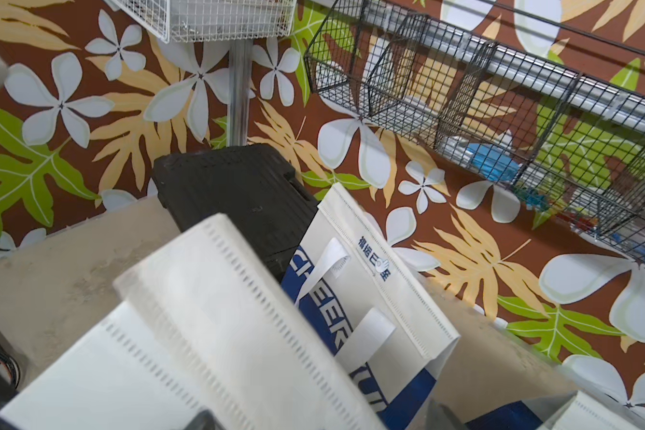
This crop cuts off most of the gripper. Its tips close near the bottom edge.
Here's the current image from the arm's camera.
(1) Estimate how far the bag seen at (380, 324) sits to the left or right of the gripper tips. (Unit: cm) Reply in plain English.
Solution: Seen from the wrist camera, the bag seen at (380, 324) is offset from the fingertips by 5 centimetres to the right.
(2) Approach-axis distance from fingertips to the bag seen at (380, 324), please. (Unit: cm) Reply in plain English.
Solution: The forward offset of the bag seen at (380, 324) from the gripper's fingertips along the tool axis is 16 centimetres.
